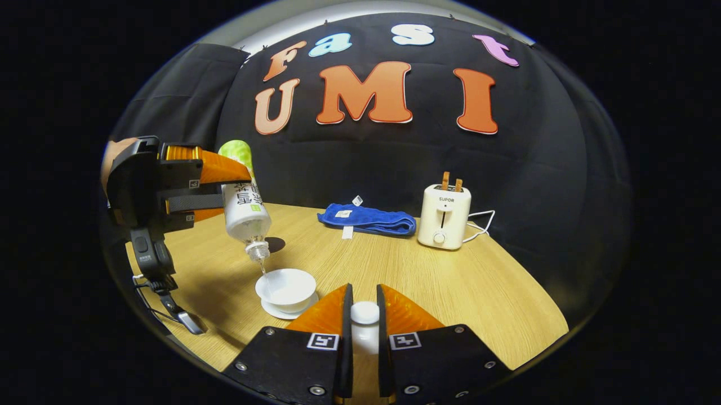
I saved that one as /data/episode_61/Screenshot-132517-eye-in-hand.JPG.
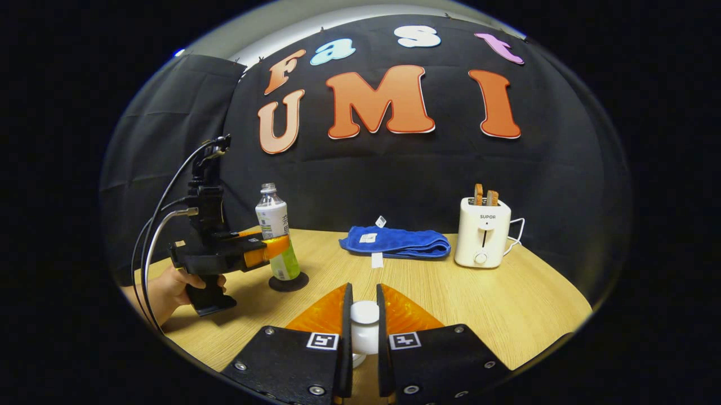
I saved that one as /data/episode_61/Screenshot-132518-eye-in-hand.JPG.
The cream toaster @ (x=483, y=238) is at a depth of 319 millimeters.
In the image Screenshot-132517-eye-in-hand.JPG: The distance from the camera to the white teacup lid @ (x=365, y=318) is 99 millimeters.
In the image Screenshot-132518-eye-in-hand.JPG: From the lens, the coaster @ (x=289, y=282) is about 345 millimeters away.
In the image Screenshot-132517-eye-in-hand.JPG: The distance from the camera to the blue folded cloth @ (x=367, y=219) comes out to 564 millimeters.
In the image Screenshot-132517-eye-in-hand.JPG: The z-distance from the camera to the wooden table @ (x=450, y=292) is 251 millimeters.
